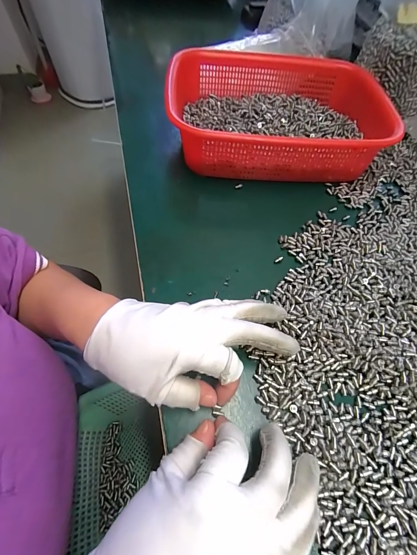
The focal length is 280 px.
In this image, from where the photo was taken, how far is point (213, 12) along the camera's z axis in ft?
2.445

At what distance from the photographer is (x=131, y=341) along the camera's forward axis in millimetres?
201

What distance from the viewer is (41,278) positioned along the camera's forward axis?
0.985 ft

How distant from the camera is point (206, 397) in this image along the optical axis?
0.692ft

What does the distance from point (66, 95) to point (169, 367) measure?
8.374 feet

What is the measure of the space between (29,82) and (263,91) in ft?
7.763

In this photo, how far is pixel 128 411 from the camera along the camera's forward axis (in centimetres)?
40.2

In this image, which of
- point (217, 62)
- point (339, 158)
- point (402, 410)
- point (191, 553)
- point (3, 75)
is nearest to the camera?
point (191, 553)

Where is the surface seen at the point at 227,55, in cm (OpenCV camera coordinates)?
(3.2, -32.6, 43.8)

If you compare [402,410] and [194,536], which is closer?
[194,536]

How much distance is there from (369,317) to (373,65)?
1.309 ft

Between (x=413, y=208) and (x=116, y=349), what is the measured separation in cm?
39.9

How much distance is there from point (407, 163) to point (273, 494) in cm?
45.8

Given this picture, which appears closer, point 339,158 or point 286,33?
point 339,158

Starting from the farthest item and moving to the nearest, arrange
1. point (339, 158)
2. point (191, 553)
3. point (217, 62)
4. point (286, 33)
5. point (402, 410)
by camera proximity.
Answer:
1. point (286, 33)
2. point (217, 62)
3. point (339, 158)
4. point (402, 410)
5. point (191, 553)

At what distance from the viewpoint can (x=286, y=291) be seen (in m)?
0.285

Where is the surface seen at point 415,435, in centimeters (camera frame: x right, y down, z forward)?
(17.1, 13.1, 21.1)

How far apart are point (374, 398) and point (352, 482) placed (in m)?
0.070

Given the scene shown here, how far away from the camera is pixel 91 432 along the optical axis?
37.1 cm

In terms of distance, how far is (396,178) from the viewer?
1.299ft

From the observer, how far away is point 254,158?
348mm

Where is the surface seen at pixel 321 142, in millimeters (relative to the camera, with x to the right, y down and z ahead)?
(127, -146, 313)
